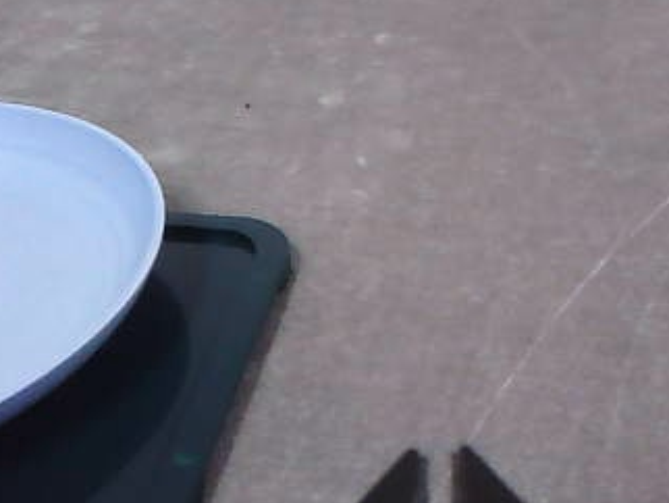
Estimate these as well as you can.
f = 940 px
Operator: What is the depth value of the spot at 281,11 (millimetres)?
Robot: Around 576 mm.
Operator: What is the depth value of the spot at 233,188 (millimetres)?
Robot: Around 409 mm.
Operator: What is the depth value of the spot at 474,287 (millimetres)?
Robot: Around 343 mm.
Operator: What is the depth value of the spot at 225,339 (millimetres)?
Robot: Around 315 mm.
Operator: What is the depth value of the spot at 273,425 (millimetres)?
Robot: Around 291 mm.
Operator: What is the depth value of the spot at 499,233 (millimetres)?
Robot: Around 372 mm.
